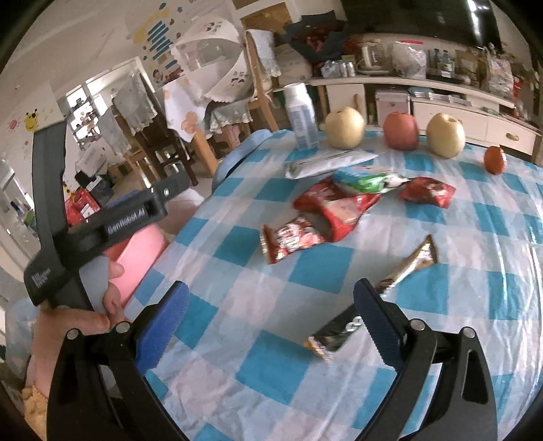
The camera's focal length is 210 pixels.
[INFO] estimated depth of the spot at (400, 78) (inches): 32.2
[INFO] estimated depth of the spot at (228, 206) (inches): 13.2
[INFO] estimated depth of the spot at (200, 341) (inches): 7.2
